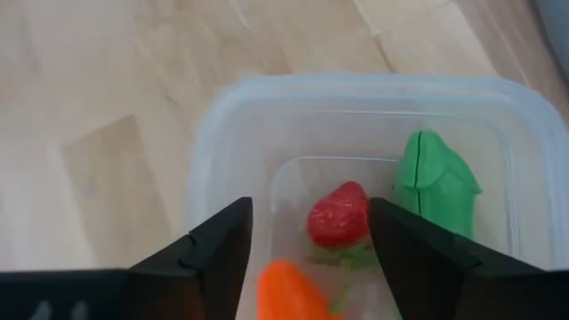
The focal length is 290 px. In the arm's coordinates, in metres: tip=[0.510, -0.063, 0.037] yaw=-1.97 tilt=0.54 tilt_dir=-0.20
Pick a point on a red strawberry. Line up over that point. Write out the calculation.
Red strawberry: pixel (339, 227)
Where the gripper would land: (314, 213)
Offset right in the image ≈ 0.011 m
Offset up in the image ≈ -0.005 m
Image right, in the arm's axes = (cos(yaw), sin(yaw)) = (cos(-1.97), sin(-1.97)) = (-0.389, -0.921)
Image up, in the arm's axes = (-sin(yaw), cos(yaw)) = (0.921, -0.389)
Move = offset right × image right + offset up × image up = 0.011 × (-0.389, -0.921) + (-0.005) × (0.921, -0.389) = (-0.009, -0.008) m
Goal = tip + move = (0.510, -0.063) + (-0.009, -0.008) = (0.501, -0.071) m
Length of the move = √((-0.009)² + (-0.008)²) = 0.012 m
Lined up before the move (within 0.02 m)? 0.012 < 0.02, so yes
